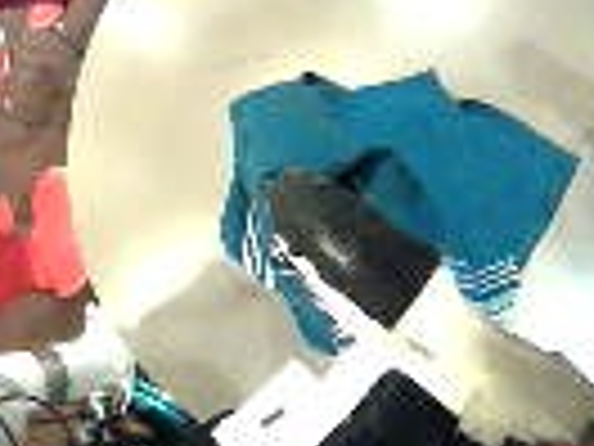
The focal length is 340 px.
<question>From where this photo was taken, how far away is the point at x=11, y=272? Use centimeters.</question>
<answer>91.3 centimeters from the camera.</answer>
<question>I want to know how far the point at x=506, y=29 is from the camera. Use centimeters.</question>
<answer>30.6 centimeters, roughly.</answer>
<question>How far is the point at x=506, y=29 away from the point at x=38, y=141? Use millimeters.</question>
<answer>They're about 2309 millimeters apart.</answer>
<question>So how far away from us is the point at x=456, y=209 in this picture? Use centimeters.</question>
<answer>Around 31.2 centimeters.</answer>
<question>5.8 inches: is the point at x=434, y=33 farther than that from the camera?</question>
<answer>Yes</answer>
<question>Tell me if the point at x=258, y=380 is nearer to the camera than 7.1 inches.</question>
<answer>No</answer>
